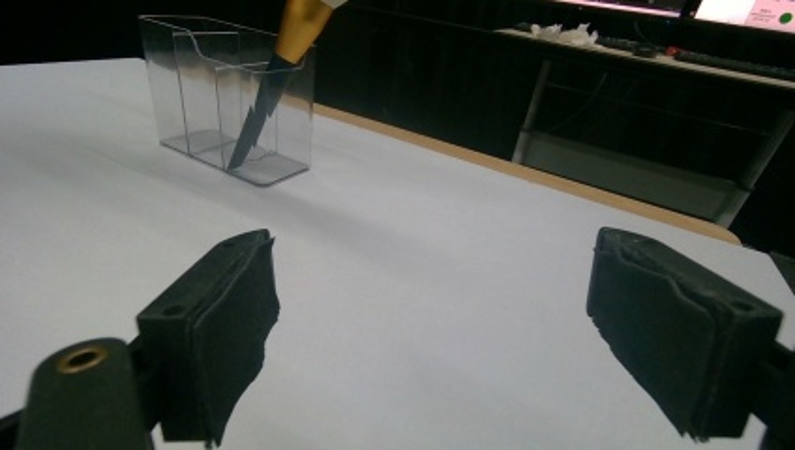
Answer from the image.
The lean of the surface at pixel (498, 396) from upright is 90°.
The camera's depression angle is 30°.
